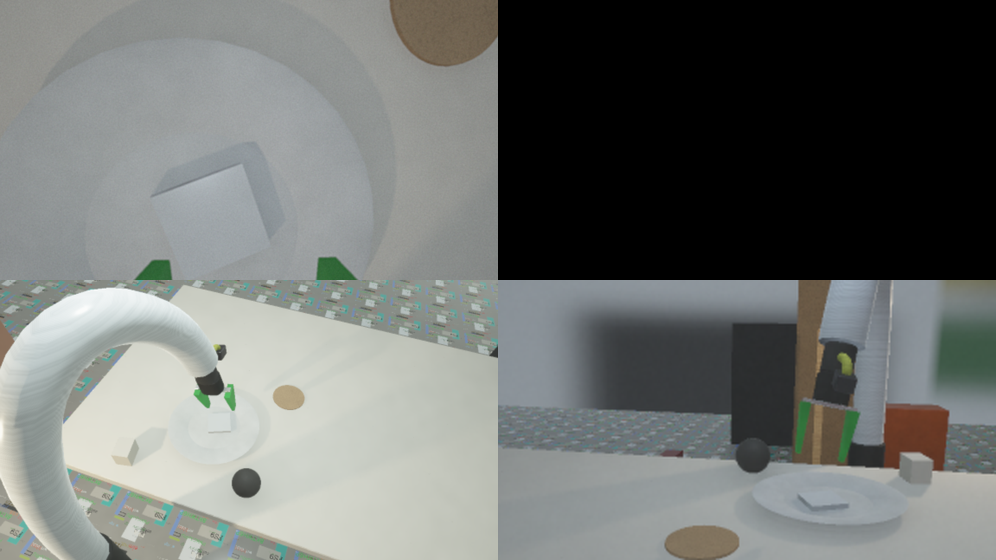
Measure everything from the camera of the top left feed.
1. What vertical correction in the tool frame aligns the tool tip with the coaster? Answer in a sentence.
In end-effector coordinates, the vertical delta from the gripper's pointing axis to the coaster is 120 mm up.
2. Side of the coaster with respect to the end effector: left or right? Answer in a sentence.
The side of the gripper that the coaster is on is the right.
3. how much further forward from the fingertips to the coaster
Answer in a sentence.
In the pointing direction, the distance still to close between the jaws and the coaster is 125 mm.
